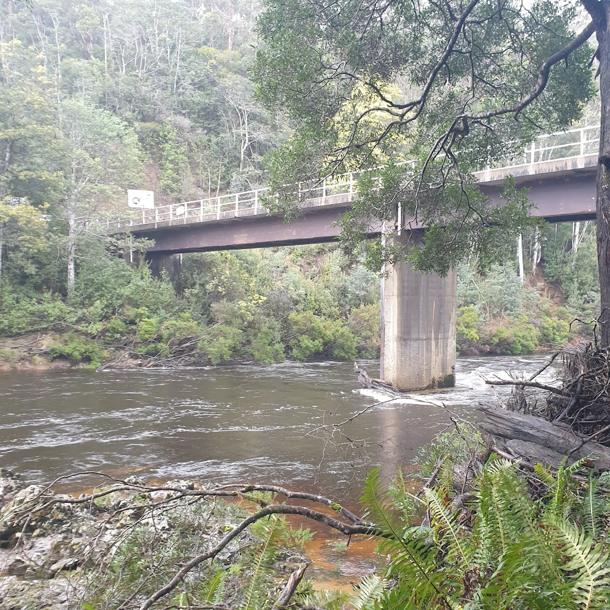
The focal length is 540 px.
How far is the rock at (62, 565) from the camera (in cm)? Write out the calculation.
Endpoints: (49, 567), (78, 562)
Actual span ≈ 26.0 cm
Apparent span = sqrt((78 - 49)^2 + (567 - 562)^2) = 29 px
Distance from the camera = focal length * actual span / apparent span = 540 * 26.0 / 29 = 484.1 cm
